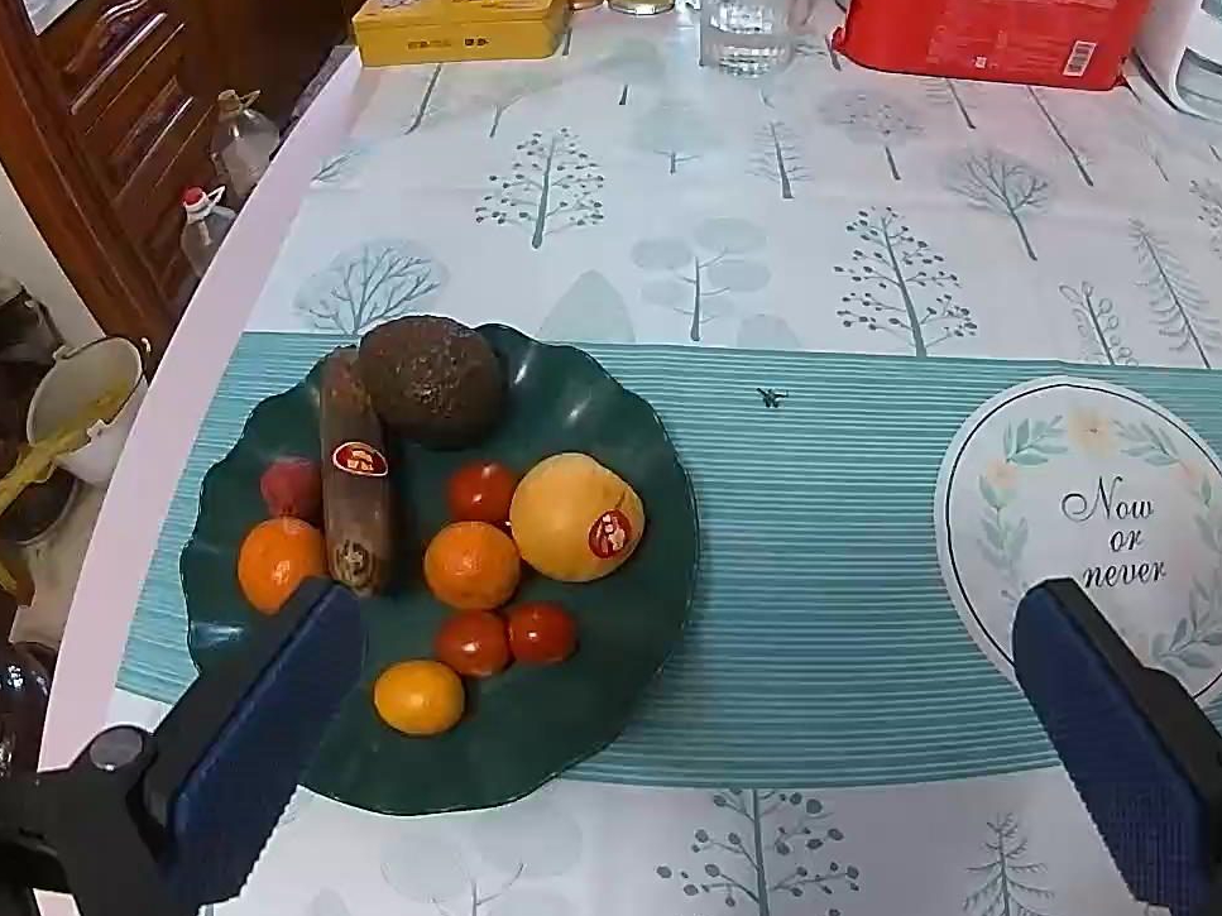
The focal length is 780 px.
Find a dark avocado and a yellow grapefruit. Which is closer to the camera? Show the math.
Dark avocado: at (431, 382), depth ≈ 33.7 cm
Yellow grapefruit: at (575, 518), depth ≈ 30.2 cm
Depths: 30.2 < 33.7
Answer: yellow grapefruit
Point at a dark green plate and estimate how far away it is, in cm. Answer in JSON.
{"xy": [609, 685], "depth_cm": 28.9}
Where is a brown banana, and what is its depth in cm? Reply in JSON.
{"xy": [354, 488], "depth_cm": 31.7}
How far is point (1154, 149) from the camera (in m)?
0.578
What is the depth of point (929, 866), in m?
0.255
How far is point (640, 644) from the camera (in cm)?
30.0
